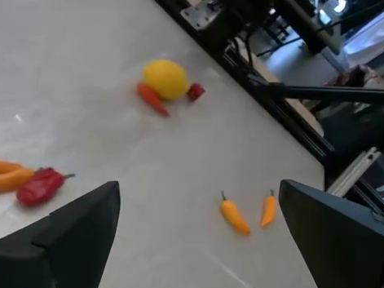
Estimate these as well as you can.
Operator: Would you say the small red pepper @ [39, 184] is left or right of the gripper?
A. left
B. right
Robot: A
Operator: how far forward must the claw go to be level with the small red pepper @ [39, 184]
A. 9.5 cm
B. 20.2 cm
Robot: A
